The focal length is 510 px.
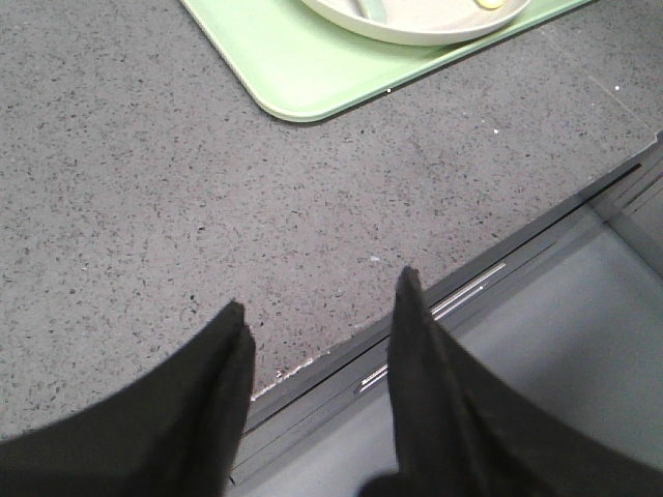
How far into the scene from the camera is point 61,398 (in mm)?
241

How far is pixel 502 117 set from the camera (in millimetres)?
366

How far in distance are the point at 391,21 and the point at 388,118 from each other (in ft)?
0.316

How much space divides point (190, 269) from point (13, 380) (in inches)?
3.75

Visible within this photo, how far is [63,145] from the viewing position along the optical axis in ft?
1.015

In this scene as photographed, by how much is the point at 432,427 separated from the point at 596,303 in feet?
4.108

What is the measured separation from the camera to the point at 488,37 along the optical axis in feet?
1.275

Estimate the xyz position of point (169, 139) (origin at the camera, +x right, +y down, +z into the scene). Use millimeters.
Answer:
(-103, -54, 321)

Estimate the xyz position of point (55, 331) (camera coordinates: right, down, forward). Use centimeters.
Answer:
(-13.8, 5.3, 25.5)

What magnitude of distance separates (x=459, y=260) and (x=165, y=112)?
0.209 meters

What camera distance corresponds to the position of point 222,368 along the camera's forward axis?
9.5 cm

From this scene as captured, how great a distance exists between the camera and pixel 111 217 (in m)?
0.289

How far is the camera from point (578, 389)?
3.541ft

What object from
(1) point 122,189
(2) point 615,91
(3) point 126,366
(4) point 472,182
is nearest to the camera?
(3) point 126,366

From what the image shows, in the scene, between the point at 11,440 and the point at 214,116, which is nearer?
the point at 11,440

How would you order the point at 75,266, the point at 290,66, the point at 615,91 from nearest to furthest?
the point at 75,266 < the point at 290,66 < the point at 615,91

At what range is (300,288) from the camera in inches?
11.12

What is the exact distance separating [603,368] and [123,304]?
3.687ft

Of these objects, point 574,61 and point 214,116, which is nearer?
point 214,116

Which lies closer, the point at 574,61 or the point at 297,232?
the point at 297,232

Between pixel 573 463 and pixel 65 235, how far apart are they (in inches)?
11.05

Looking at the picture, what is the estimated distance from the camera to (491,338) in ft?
3.662

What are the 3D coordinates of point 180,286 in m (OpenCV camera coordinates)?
(-0.082, 0.033, 0.275)
